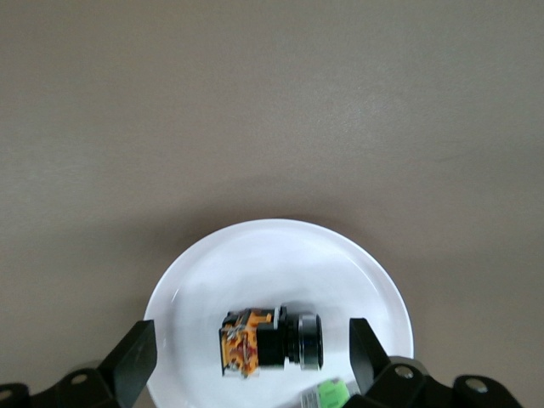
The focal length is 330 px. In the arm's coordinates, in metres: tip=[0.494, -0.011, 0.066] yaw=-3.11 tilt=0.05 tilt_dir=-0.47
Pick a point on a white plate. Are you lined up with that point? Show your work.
White plate: pixel (263, 263)
Where the gripper would land: (262, 281)
Offset right in the image ≈ 0.001 m
Offset up in the image ≈ 0.013 m
Image right, in the arm's axes = (cos(yaw), sin(yaw)) = (cos(-3.11), sin(-3.11)) = (-1.000, -0.032)
Image up, in the arm's axes = (-sin(yaw), cos(yaw)) = (0.032, -1.000)
Move = offset right × image right + offset up × image up = 0.001 × (-1.000, -0.032) + 0.013 × (0.032, -1.000) = (-0.001, -0.013) m
New position = tip + move = (0.494, -0.011) + (-0.001, -0.013) = (0.493, -0.024) m
Length of the move = √((-0.001)² + (-0.013)²) = 0.013 m
Lined up (within 0.02 m)? 0.013 < 0.02, so yes
